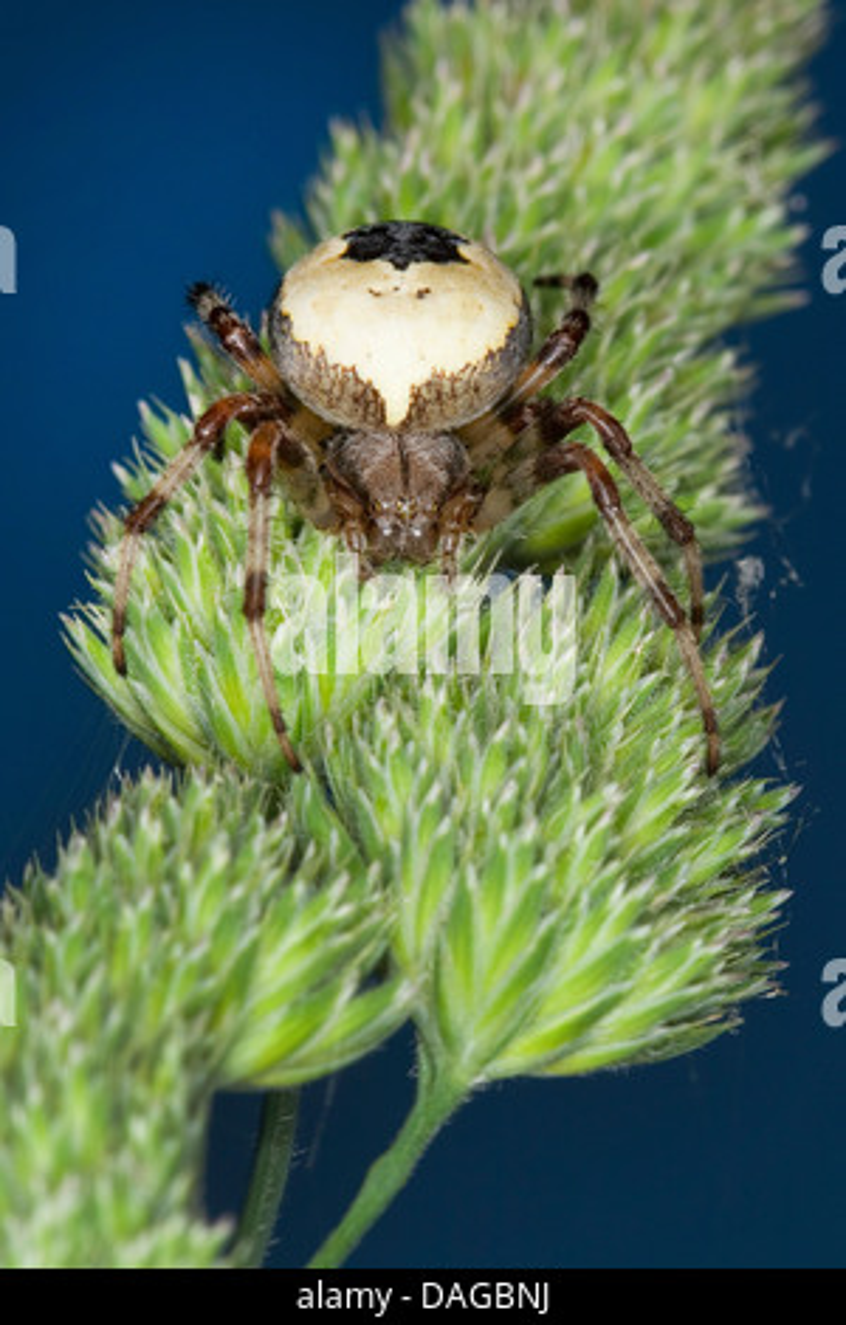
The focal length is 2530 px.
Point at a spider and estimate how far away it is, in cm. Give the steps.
Position in the image: (413, 424)
Opposite edges: (193, 305), (689, 525)
Size in the image = √((689 − 193)² + (525 − 305)²) = 543 px
Physical size ≈ 1.9 cm
Distance from the camera = focal length × physical size / size in the image = 2530 × 1.9 / 543 = 8.9 cm
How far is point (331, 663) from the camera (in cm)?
7.7
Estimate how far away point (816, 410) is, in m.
0.099
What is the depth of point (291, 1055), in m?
0.068
